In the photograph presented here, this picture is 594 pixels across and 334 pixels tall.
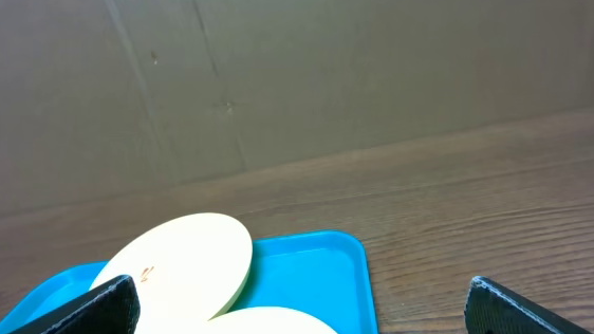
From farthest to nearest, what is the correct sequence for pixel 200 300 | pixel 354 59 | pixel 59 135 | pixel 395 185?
1. pixel 59 135
2. pixel 354 59
3. pixel 395 185
4. pixel 200 300

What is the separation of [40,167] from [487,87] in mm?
849

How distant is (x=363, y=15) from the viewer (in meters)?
0.529

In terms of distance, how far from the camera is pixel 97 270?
0.442m

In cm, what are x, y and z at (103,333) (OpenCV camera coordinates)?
(-4.5, 3.9, 8.0)

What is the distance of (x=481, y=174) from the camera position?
0.454 meters

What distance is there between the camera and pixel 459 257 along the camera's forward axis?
1.101ft

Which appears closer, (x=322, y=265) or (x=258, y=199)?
(x=322, y=265)

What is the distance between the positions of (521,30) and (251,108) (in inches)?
17.70

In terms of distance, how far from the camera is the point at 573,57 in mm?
538

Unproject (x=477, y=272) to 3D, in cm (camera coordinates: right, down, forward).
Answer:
(16.8, 9.8, 31.5)

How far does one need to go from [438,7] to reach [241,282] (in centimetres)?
48.2

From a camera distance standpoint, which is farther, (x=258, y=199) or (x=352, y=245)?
(x=258, y=199)

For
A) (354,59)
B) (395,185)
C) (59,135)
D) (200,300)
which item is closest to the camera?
(200,300)

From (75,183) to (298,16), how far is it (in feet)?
1.799

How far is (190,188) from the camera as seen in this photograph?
0.635 metres

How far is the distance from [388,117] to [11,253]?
677mm

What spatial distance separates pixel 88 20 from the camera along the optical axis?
1.832 ft

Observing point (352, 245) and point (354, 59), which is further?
point (354, 59)

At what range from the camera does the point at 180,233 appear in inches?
17.15

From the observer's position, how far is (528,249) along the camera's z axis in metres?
0.323

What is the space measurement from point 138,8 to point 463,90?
0.545 m

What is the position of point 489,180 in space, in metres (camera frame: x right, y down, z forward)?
(0.250, 0.017, 0.439)
